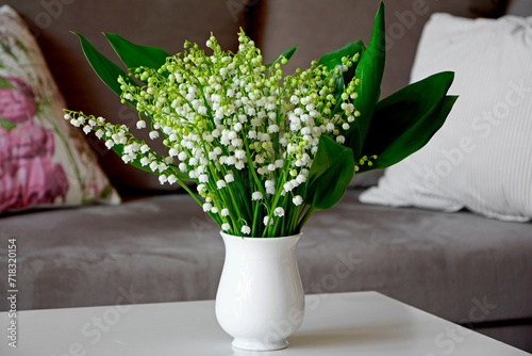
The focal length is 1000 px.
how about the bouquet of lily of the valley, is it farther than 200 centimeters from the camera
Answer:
No
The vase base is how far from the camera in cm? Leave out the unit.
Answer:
93.6
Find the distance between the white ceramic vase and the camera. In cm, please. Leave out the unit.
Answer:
91.6
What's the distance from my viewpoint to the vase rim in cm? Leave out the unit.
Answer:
90.9
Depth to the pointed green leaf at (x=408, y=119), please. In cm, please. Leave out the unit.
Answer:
92.8
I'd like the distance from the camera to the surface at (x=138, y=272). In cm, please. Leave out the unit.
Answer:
128.1
